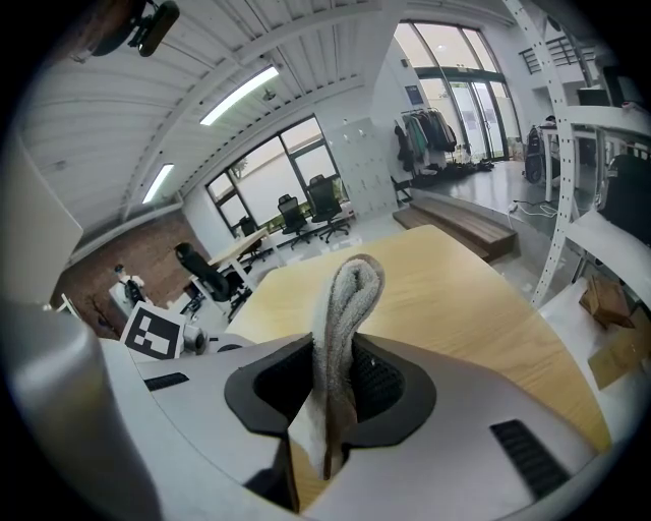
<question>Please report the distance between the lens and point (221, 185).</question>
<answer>That's 3.465 m.</answer>
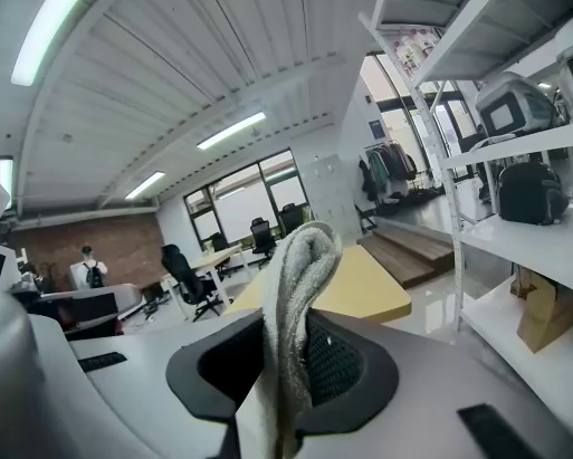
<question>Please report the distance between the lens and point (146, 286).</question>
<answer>That's 3.464 m.</answer>
